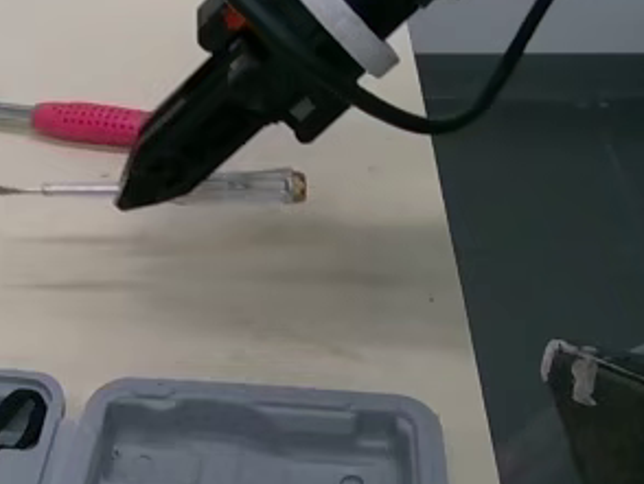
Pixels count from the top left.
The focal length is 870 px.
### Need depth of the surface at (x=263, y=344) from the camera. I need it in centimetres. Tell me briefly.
The estimated depth of the surface at (x=263, y=344) from the camera is 34.0 centimetres.

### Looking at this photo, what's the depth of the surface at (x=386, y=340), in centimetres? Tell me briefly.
The camera sees the surface at (x=386, y=340) at a depth of 34.5 centimetres.

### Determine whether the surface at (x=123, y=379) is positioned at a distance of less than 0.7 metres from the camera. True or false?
True

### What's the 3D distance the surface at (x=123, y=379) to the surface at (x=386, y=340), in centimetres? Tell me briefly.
Measured in 3D, the distance from the surface at (x=123, y=379) to the surface at (x=386, y=340) is 10.7 centimetres.

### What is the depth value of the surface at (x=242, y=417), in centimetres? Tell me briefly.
In camera coordinates, the surface at (x=242, y=417) has a depth of 29.0 centimetres.

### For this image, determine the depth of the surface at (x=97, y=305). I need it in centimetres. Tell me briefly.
The z-distance from the camera to the surface at (x=97, y=305) is 35.5 centimetres.

